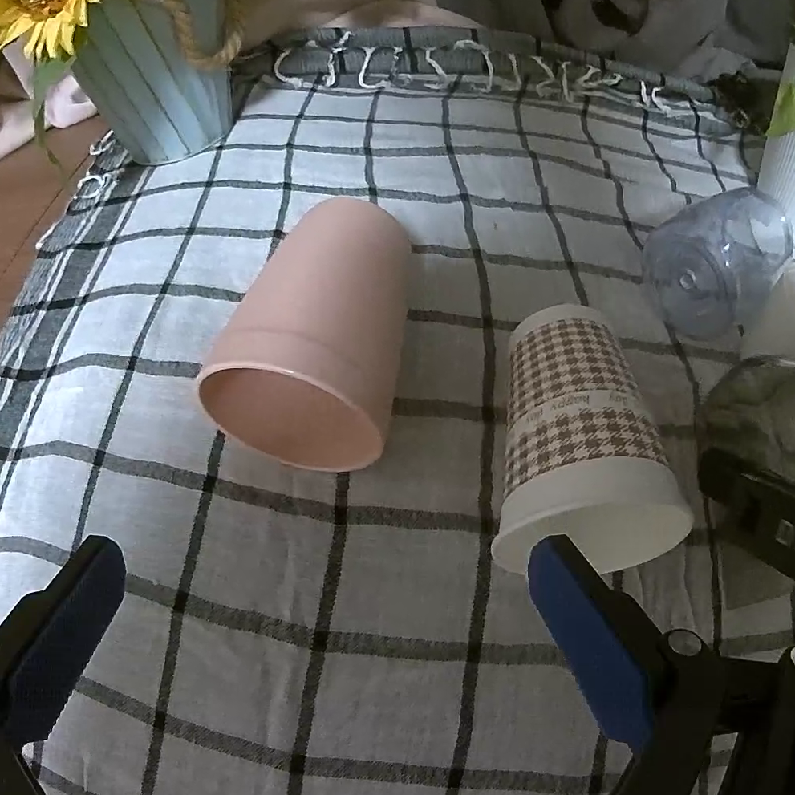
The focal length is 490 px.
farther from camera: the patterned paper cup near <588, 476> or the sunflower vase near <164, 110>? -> the sunflower vase
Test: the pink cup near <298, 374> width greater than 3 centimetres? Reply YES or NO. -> YES
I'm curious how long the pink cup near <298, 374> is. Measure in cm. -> 12.0 centimetres
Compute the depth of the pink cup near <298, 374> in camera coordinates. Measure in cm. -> 15.4 centimetres
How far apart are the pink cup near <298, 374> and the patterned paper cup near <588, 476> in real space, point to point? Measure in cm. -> 9.5 centimetres
